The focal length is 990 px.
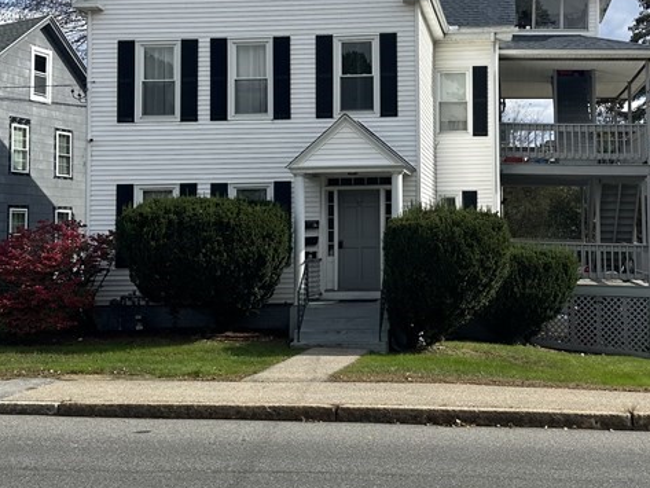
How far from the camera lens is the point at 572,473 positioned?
7854 millimetres

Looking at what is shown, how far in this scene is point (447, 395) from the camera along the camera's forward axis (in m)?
11.7

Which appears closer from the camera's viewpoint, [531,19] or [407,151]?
[407,151]

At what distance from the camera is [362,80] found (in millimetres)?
20266

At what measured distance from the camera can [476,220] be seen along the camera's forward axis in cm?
1632

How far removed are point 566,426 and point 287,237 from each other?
9.29 m

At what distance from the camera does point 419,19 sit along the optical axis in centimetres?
2018

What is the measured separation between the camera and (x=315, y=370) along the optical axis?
46.0 feet

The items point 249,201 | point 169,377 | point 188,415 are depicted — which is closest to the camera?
point 188,415

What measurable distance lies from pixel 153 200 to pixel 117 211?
2488 millimetres

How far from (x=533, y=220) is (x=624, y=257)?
35.2 m

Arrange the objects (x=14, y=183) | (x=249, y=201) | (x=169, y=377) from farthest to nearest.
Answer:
(x=14, y=183), (x=249, y=201), (x=169, y=377)

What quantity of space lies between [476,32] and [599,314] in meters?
6.99

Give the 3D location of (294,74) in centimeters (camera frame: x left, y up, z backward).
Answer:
(62, 351, -2045)

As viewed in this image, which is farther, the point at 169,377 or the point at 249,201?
the point at 249,201

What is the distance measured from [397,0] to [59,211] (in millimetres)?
17405

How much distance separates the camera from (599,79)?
84.3 feet

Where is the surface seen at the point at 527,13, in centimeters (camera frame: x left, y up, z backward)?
(-549, 627, -2620)

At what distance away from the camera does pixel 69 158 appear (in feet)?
112

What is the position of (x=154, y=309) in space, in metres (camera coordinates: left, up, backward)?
(3.34, -1.28, -20.10)

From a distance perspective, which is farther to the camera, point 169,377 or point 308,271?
point 308,271

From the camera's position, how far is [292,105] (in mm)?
20416

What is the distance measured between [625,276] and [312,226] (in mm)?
7888
